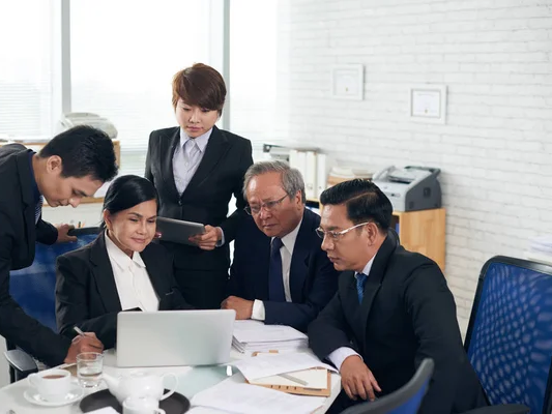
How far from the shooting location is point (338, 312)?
296 centimetres

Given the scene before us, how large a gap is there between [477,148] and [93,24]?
3.06m

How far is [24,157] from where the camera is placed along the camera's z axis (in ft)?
8.58

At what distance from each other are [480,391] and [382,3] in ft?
14.6

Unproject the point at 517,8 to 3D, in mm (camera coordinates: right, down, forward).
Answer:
(1553, -1276, 5559)

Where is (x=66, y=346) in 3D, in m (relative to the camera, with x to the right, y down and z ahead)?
(-0.63, 0.42, 2.59)

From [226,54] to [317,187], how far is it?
1.49 meters

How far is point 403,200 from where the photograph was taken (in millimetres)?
5936

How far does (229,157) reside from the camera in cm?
363

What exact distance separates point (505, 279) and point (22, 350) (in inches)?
64.3

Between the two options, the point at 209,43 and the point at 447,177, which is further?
the point at 209,43

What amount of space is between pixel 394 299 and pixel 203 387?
67cm

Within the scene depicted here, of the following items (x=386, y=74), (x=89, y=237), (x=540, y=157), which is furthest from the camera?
(x=386, y=74)

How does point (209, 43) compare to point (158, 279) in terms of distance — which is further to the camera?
point (209, 43)

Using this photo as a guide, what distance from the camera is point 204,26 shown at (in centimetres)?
735

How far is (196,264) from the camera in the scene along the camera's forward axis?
11.7 feet

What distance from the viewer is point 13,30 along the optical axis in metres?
6.24

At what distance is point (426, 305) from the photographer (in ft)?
8.49

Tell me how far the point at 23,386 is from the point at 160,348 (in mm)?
403

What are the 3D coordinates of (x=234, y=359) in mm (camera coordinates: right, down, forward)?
(-129, 474, 2668)

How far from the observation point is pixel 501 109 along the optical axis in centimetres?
570

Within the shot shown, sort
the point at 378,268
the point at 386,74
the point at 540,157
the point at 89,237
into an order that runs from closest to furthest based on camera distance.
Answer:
the point at 378,268 < the point at 89,237 < the point at 540,157 < the point at 386,74
